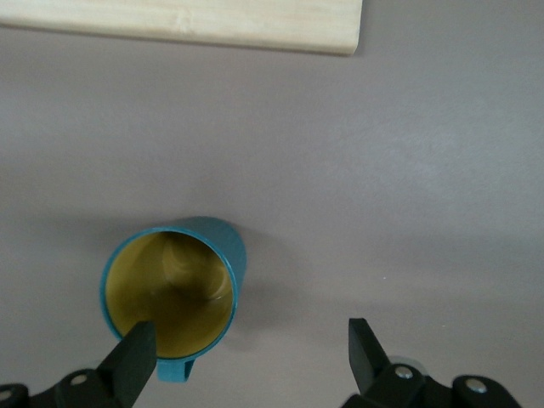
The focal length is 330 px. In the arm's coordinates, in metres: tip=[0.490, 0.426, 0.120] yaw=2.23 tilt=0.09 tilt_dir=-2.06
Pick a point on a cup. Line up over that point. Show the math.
Cup: at (174, 276)
Going straight down, the gripper lands at: (265, 269)
Gap right in the picture ≈ -0.078 m
Gap up in the picture ≈ -0.004 m
Picture right, in the arm's axes = (cos(yaw), sin(yaw)) = (cos(2.23), sin(2.23)) = (-0.612, 0.790)
Picture up, in the arm's axes = (-sin(yaw), cos(yaw)) = (-0.790, -0.612)
Move = gap right × picture right + gap up × picture up = -0.078 × (-0.612, 0.790) + (-0.004) × (-0.790, -0.612) = (0.051, -0.059) m
Goal = tip + move = (0.490, 0.426) + (0.051, -0.059) = (0.541, 0.367) m
Length of the move = √(0.051² + (-0.059)²) = 0.078 m
Lined up to begin with (within 0.02 m)? 0.078 ≥ 0.02, so no
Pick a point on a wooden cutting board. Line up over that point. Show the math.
Wooden cutting board: at (320, 25)
Going straight down, the gripper lands at: (265, 269)
Gap right in the picture ≈ 0.046 m
Gap up in the picture ≈ 0.197 m
Picture right, in the arm's axes = (cos(yaw), sin(yaw)) = (cos(2.23), sin(2.23)) = (-0.612, 0.790)
Picture up, in the arm's axes = (-sin(yaw), cos(yaw)) = (-0.790, -0.612)
Move = gap right × picture right + gap up × picture up = 0.046 × (-0.612, 0.790) + 0.197 × (-0.790, -0.612) = (-0.184, -0.084) m
Goal = tip + move = (0.490, 0.426) + (-0.184, -0.084) = (0.306, 0.342) m
Length of the move = √((-0.184)² + (-0.084)²) = 0.202 m
Lined up to begin with (within 0.02 m)? 0.202 ≥ 0.02, so no
